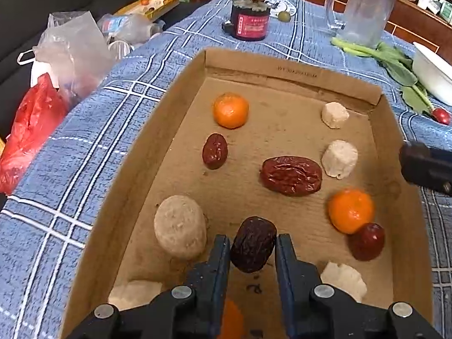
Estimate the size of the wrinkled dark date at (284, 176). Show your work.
True size ≈ 4.4 cm
Edge pixels: (260, 176), (321, 176)
Size in the image = 321 − 260 = 61 px
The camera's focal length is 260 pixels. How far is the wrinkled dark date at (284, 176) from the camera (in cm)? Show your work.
Distance from the camera = focal length × true size / size in the image = 260 × 4.4 / 61 = 18.8 cm
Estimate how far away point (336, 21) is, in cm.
37.9
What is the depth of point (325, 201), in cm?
19.4
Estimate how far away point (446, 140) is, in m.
0.285
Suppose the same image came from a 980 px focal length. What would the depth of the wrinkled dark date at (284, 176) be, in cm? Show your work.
Distance from the camera = focal length × true size / size in the image = 980 × 4.4 / 61 = 70.7 cm
